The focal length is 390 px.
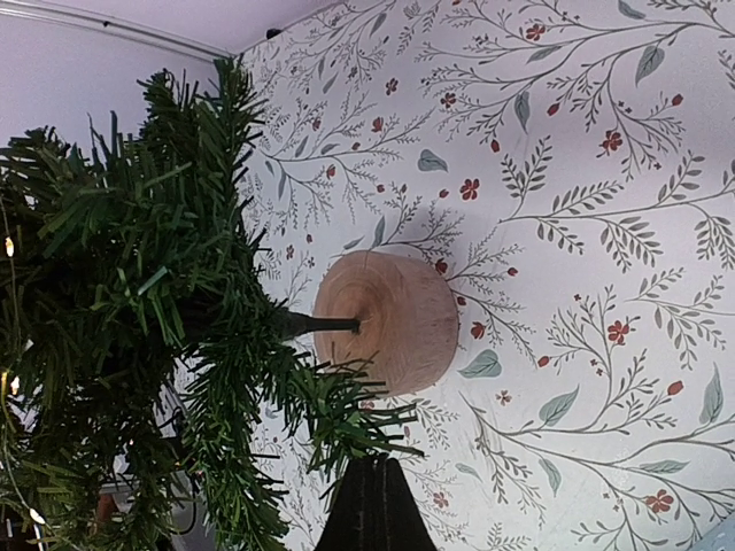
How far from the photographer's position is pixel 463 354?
0.27 m

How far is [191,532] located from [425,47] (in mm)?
995

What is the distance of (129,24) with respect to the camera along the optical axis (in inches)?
21.68

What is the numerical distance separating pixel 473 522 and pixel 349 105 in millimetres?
398

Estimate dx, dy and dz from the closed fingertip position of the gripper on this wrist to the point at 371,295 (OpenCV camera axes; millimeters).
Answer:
(0, -38, 155)

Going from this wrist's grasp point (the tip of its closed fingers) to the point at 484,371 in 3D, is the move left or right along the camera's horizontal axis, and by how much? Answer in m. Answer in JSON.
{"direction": "right", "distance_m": 0.076}

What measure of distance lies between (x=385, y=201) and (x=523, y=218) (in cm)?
13.0

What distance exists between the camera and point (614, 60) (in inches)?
7.54

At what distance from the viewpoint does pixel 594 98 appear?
0.20 metres

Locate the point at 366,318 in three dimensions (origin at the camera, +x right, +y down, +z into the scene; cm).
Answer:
(-0.2, 2.9, 24.8)

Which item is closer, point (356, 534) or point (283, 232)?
point (356, 534)

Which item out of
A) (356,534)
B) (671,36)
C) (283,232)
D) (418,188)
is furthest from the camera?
(283,232)

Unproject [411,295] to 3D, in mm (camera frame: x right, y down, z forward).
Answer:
(26, 14, 242)

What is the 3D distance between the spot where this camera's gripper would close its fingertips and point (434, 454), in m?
0.21

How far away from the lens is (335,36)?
1.369 feet

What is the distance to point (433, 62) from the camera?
0.998 feet

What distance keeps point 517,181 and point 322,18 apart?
38.0cm

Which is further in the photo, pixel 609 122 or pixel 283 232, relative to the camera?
pixel 283 232

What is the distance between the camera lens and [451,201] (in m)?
0.28

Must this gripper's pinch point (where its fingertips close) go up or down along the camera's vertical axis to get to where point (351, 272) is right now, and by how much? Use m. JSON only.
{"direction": "up", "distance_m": 0.053}

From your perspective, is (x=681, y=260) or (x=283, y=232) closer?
(x=681, y=260)

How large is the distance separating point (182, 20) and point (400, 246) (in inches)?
24.31

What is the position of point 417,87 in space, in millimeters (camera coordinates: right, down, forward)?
(42, -162, 315)

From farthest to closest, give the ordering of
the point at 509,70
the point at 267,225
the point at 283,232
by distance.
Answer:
1. the point at 267,225
2. the point at 283,232
3. the point at 509,70

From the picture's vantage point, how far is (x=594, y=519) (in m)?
0.18

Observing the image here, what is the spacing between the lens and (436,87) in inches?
11.79

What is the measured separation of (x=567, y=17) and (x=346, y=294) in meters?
0.26
